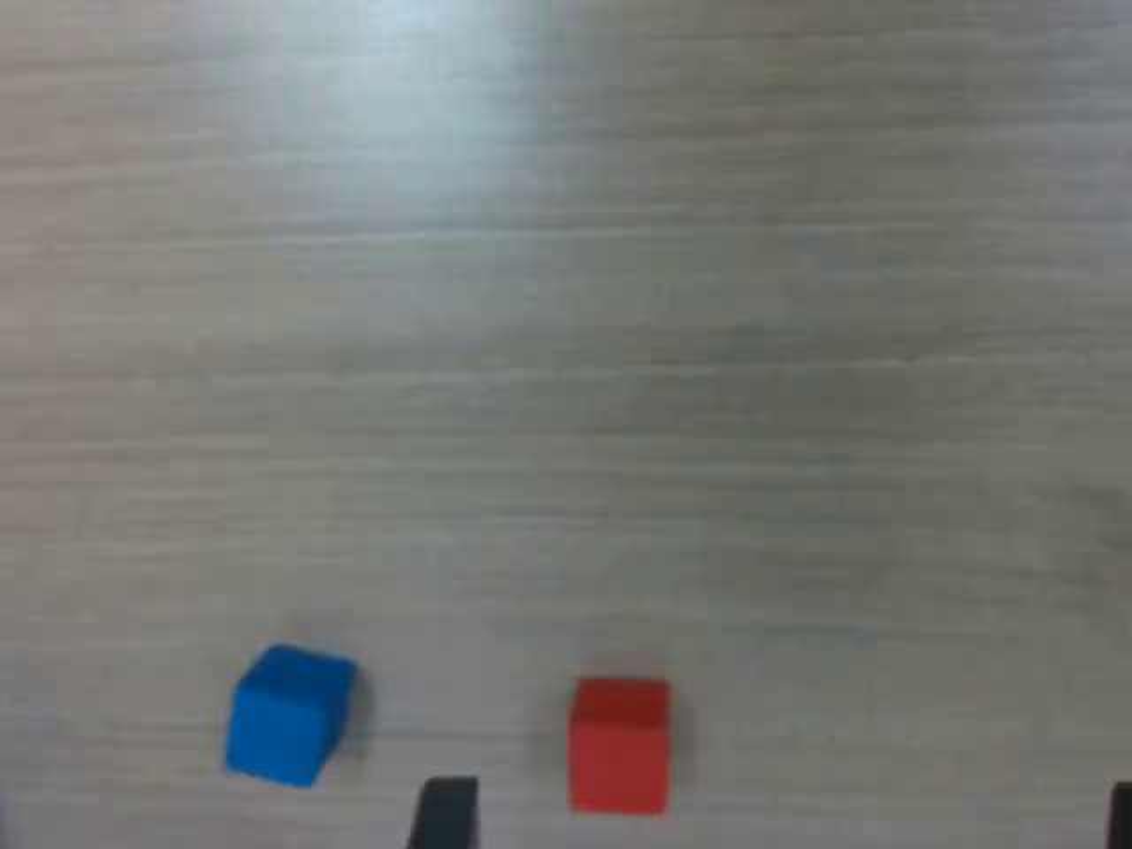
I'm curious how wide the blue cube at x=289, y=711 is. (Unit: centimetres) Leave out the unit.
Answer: 3.3
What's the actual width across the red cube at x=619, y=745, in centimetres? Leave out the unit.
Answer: 2.6
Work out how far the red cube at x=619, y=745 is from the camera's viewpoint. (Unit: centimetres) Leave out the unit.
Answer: 27.9
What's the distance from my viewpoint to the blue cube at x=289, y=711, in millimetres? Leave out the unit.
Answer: 288
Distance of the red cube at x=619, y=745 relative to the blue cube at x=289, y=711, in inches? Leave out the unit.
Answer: 3.5
